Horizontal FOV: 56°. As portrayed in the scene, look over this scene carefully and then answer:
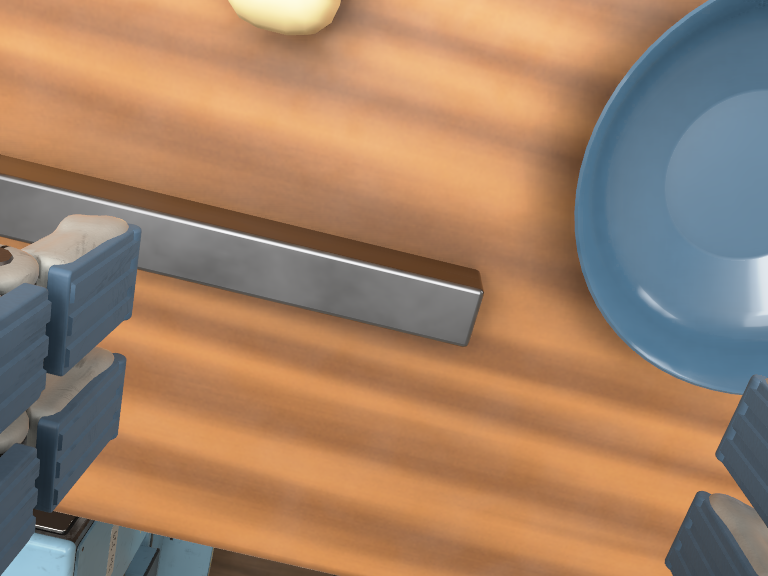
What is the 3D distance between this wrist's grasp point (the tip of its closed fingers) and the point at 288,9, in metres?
0.222

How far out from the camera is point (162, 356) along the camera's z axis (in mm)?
437

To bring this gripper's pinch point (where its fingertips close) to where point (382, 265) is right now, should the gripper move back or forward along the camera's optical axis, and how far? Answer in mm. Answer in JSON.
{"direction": "forward", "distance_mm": 227}

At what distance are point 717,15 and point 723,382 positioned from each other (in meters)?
0.176

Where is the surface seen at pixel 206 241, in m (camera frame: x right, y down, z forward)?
(-0.092, -0.024, 0.372)

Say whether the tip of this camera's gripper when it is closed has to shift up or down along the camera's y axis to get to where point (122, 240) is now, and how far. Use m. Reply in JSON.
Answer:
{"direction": "up", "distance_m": 0.032}

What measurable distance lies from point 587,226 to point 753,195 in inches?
3.94

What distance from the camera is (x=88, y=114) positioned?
38.8cm

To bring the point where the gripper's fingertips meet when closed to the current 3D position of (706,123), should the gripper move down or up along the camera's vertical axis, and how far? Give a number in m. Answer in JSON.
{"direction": "up", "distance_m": 0.107}

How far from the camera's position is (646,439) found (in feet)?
1.440

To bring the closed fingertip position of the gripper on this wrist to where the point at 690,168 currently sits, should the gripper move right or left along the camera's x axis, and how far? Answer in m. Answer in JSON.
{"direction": "right", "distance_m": 0.152}

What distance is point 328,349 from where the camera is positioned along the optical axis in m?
0.429

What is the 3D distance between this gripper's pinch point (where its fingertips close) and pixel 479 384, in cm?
29.2

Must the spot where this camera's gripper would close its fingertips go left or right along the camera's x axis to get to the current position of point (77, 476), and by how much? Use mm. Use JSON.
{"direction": "left", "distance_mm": 64}

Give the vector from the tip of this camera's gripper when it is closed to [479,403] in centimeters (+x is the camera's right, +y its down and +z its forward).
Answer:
(5.0, 4.7, 29.0)

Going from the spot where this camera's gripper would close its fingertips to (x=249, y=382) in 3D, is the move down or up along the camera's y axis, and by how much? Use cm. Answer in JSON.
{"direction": "down", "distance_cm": 3.4}

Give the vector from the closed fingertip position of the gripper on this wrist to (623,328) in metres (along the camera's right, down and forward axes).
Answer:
(0.111, -0.004, 0.208)

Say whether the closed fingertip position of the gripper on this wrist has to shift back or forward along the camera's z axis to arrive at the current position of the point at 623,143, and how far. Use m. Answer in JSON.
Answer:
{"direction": "forward", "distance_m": 0.214}

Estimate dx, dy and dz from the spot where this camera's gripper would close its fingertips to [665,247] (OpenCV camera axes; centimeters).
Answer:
(14.3, -4.5, 23.8)

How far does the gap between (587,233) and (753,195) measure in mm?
101
